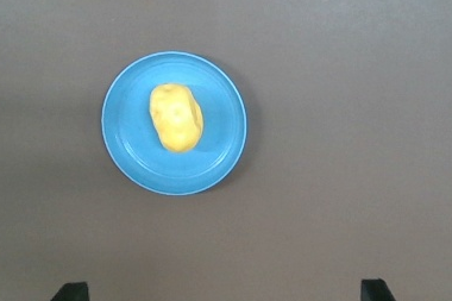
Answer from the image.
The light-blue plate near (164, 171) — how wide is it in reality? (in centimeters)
approximately 19.9 centimeters
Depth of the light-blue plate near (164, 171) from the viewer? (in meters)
approximately 0.649 meters
